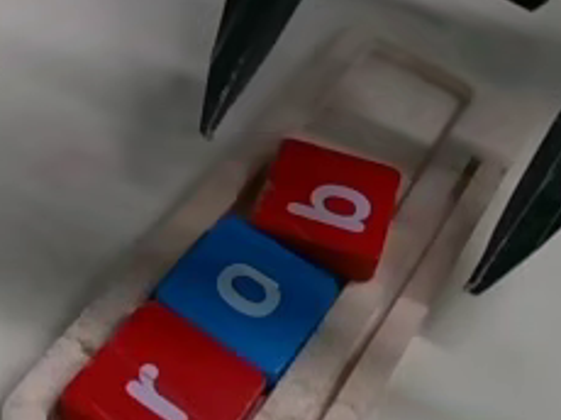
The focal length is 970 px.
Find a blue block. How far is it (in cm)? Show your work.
Location: (237, 286)
Endpoints: (190, 249), (309, 334)
Size in the image = √((309 - 190)² + (334 - 249)²) = 146 px
Physical size ≈ 3.4 cm
Depth = focal length × physical size / size in the image = 970 × 3.4 / 146 = 22.6 cm
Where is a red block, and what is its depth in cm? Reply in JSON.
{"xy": [162, 401], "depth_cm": 20.1}
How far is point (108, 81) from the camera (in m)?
0.28
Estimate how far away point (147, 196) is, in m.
0.25
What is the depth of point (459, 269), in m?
0.25
